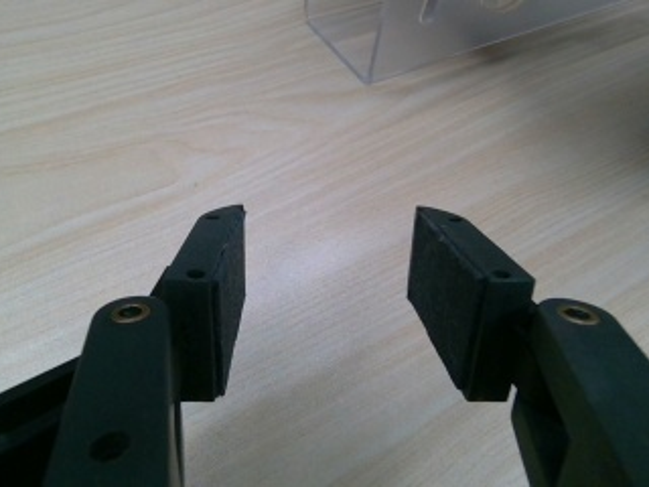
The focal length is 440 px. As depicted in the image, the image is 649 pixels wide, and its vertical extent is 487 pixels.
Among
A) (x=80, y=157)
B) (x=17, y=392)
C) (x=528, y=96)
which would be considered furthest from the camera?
(x=528, y=96)

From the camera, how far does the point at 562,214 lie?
0.192 m

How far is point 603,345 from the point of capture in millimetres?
66

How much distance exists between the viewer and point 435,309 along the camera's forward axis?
97 millimetres

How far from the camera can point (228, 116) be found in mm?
203

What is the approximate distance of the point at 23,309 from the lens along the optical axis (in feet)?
0.466

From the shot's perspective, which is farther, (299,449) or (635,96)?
(635,96)

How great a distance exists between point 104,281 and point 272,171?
0.261 feet

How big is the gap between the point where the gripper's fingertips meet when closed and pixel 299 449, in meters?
0.062

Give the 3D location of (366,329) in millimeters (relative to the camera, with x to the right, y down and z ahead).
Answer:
(14, 30, 152)

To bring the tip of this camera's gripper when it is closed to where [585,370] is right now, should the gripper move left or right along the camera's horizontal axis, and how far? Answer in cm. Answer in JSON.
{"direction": "right", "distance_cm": 3.1}

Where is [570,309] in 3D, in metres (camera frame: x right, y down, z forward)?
(0.040, 0.011, 0.073)

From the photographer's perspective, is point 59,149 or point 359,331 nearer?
point 359,331

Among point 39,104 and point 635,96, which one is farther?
point 635,96

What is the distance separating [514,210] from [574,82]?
10.8 cm

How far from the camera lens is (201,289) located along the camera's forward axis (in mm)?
75

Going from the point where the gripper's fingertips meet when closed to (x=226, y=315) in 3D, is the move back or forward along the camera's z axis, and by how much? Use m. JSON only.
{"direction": "back", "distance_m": 0.030}

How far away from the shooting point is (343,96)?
0.719 feet

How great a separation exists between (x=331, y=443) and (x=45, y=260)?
118mm

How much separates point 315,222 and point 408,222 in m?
0.038

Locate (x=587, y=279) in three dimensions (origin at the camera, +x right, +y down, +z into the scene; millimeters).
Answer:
(101, 14, 174)

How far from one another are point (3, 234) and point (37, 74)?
96 millimetres

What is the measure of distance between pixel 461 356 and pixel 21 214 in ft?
0.543

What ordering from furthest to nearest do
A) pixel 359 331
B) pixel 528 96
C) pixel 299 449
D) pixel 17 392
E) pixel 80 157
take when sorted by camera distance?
pixel 528 96, pixel 80 157, pixel 359 331, pixel 299 449, pixel 17 392

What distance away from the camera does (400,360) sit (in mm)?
148

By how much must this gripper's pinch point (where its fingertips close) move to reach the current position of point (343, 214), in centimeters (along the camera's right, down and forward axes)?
(0.4, -1.4, 6.7)

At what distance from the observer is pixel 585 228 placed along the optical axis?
0.619ft
